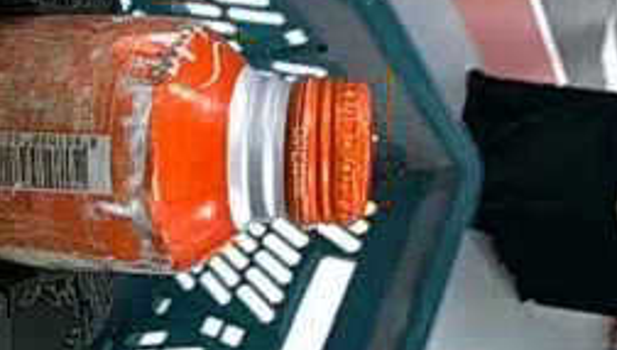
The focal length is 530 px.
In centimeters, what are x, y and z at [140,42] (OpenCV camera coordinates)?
(-4.0, -3.2, 12.6)

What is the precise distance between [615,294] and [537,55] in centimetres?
153.1

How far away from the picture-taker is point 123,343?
1.378ft

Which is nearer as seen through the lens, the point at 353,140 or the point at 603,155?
the point at 353,140

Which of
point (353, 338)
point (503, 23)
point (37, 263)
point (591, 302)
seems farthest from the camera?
point (503, 23)

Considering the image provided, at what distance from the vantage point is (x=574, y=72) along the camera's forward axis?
364.6cm

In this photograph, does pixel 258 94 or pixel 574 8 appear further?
pixel 574 8

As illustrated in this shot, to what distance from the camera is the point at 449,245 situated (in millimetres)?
313

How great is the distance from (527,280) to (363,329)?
2562 mm

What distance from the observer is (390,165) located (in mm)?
355

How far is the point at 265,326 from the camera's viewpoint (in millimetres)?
360

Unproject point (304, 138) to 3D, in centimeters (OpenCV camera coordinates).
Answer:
(-0.1, -0.9, 12.9)

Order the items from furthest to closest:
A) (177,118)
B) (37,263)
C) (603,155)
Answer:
(603,155)
(37,263)
(177,118)

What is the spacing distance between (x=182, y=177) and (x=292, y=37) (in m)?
0.19

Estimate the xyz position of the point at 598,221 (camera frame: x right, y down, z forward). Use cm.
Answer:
(112.5, 17.9, 203.8)

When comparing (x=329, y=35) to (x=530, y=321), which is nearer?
(x=329, y=35)

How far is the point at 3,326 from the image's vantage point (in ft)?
0.42

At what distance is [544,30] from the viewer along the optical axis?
3.27 m

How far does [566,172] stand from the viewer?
2092 millimetres

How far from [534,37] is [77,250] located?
346.0 centimetres

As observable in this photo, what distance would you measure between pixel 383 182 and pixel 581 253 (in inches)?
86.63

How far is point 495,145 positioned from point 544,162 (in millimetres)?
203

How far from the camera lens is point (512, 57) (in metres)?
2.94
